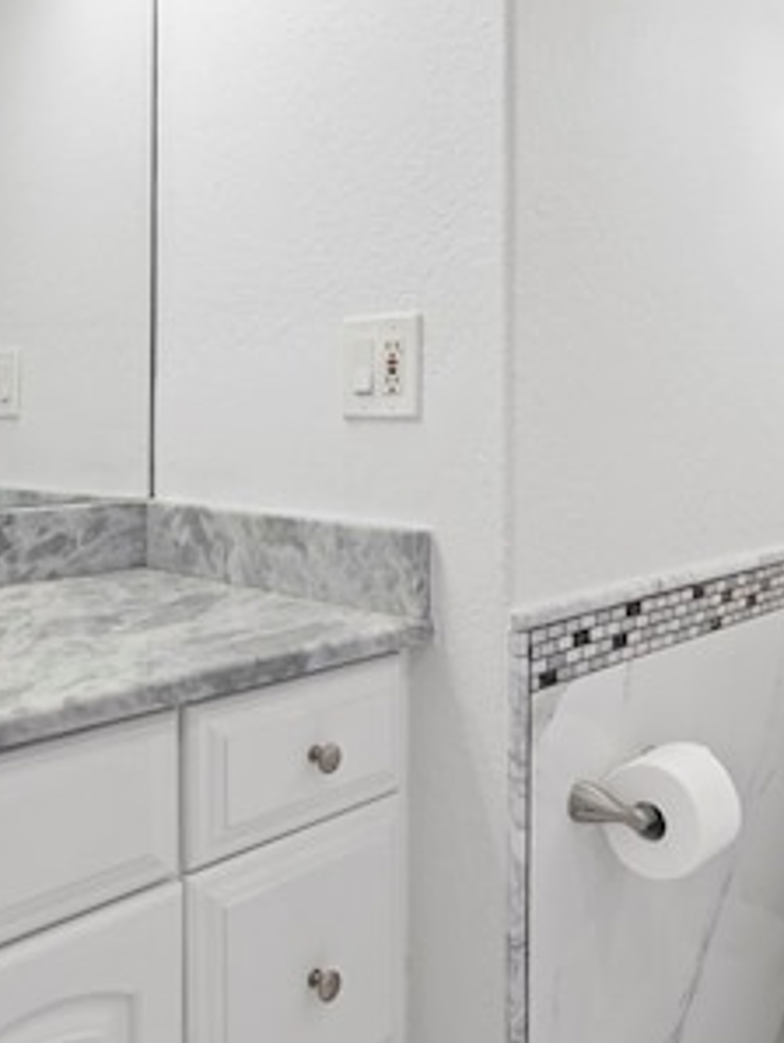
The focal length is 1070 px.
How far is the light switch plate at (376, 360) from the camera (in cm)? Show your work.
Endpoints: (381, 313), (381, 420)
Physical size ≈ 12.4 cm
Apparent size = 420 - 313 = 107 px
Distance = focal length · physical size / apparent size = 1070 · 12.4 / 107 = 124.0 cm
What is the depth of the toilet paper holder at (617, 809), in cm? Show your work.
Endpoints: (568, 798), (666, 823)
Physical size ≈ 11.5 cm
Apparent size = √((666 - 568)² + (823 - 798)²) = 101 px
Distance = focal length · physical size / apparent size = 1070 · 11.5 / 101 = 121.8 cm
